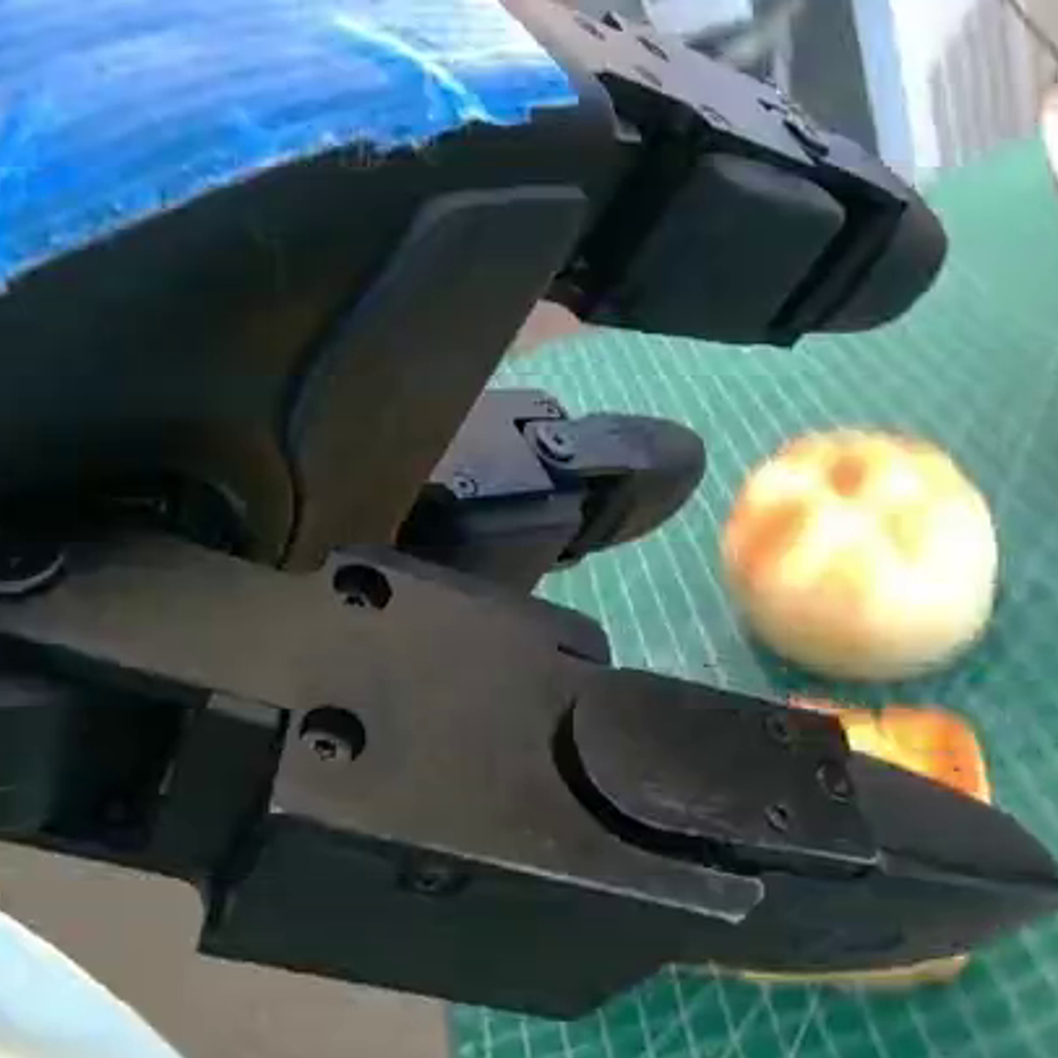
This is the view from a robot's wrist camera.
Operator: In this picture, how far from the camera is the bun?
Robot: 28.1 centimetres
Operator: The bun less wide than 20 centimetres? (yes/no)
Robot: Yes
